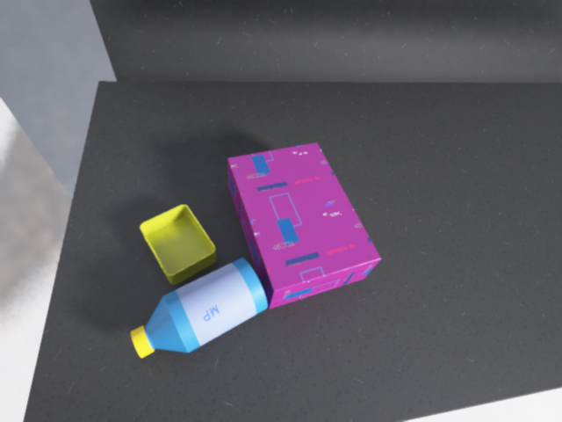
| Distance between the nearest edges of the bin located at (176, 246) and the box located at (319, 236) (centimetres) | 5 |
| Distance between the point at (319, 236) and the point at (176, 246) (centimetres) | 20 |
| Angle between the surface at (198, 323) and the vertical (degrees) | 55 |
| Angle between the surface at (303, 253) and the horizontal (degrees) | 0 |
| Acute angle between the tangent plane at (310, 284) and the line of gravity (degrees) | 1 |
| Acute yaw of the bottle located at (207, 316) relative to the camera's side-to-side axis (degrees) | 31 |
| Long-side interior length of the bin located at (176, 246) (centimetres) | 9 |
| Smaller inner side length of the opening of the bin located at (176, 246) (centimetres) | 7 |
